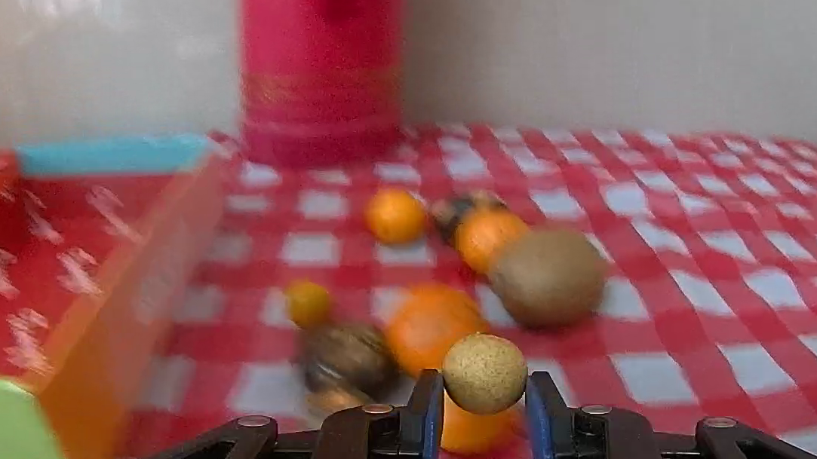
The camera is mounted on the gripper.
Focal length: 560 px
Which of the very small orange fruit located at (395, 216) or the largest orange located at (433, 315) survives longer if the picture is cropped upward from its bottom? The very small orange fruit
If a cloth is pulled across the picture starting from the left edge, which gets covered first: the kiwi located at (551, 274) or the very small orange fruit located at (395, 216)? The very small orange fruit
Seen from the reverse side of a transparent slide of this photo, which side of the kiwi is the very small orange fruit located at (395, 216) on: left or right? Right
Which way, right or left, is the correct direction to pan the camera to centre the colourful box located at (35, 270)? Left
